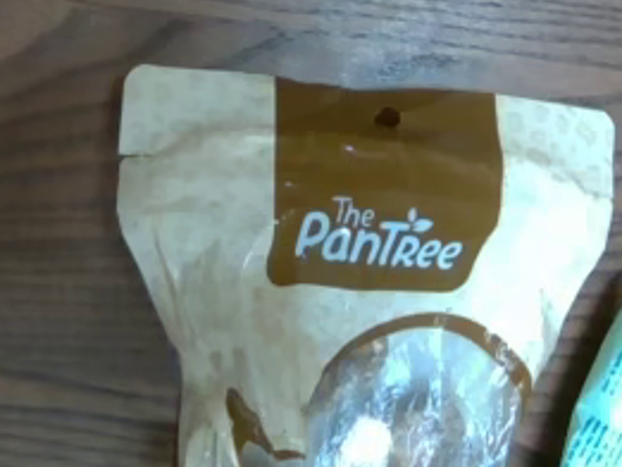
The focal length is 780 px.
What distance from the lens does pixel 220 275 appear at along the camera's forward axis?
21.1 cm

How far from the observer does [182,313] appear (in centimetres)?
21.9

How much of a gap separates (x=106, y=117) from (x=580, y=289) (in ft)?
0.546

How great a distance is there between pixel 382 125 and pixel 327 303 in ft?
0.180

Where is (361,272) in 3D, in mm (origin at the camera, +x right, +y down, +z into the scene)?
(14, 11, 226)

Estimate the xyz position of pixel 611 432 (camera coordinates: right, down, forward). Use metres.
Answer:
(0.093, 0.061, 0.253)

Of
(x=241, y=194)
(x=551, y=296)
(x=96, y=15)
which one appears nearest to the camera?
(x=241, y=194)

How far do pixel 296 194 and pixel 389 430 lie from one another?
84 millimetres

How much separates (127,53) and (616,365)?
18.1 cm

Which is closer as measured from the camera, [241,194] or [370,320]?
[241,194]

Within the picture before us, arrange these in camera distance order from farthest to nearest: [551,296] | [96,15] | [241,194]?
[551,296] → [96,15] → [241,194]

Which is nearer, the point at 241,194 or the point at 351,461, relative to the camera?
the point at 241,194

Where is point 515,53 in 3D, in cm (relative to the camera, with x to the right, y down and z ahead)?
(6.5, -5.8, 25.1)

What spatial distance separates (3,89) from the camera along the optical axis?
23.7 cm

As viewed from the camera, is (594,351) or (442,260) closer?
(442,260)

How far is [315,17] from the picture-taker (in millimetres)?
242

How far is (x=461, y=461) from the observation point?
9.93 inches

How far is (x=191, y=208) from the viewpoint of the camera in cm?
21.1

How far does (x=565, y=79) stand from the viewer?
0.254 meters

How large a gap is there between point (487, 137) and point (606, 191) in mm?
47

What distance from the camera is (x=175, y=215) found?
0.211 meters

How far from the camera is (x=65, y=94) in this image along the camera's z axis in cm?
23.9

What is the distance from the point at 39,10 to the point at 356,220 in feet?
0.390
